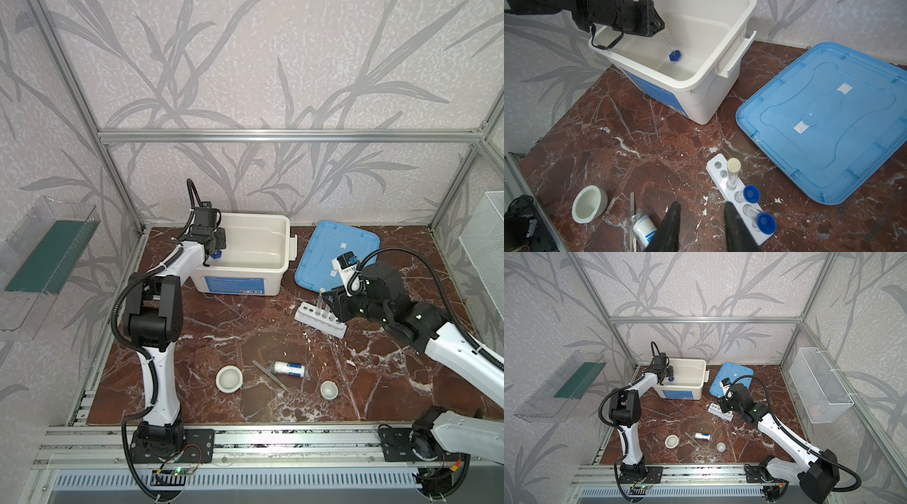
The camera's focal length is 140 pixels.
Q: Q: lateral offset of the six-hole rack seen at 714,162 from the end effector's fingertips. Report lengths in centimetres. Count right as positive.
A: +3.1
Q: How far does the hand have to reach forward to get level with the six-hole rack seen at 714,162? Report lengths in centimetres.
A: 15.6
